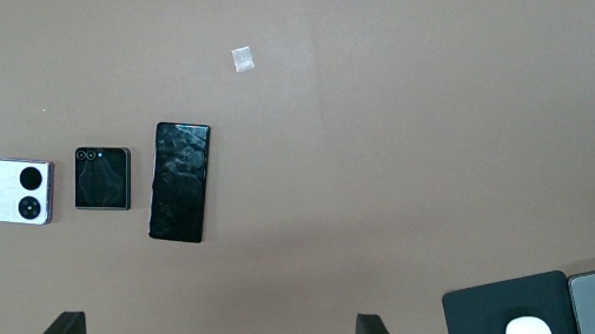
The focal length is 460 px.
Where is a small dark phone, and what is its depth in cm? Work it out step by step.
Location: (178, 205)
Endpoints: (175, 241), (183, 123)
Size in the image = √((183 - 175)² + (241 - 123)²) = 118 px
Actual size ≈ 15.8 cm
Depth = focal length × actual size / size in the image = 460 × 15.8 / 118 = 61.6 cm
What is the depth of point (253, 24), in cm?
59.7
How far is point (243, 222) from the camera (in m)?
0.611
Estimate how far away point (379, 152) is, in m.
0.597
